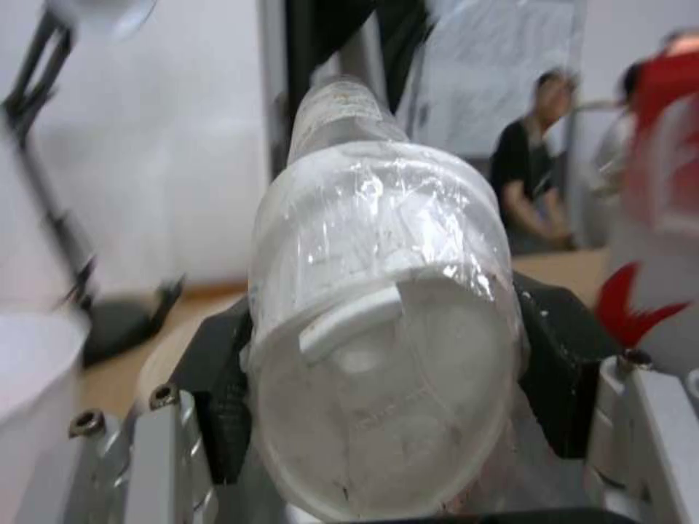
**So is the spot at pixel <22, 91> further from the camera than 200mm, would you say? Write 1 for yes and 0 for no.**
1

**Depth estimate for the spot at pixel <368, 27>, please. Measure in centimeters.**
109.0cm

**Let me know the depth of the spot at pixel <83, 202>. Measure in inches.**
24.4in

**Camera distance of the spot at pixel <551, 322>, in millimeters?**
96mm

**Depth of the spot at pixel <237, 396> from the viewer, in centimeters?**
9.7cm

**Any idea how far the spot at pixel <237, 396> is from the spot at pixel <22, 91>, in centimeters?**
56.6cm

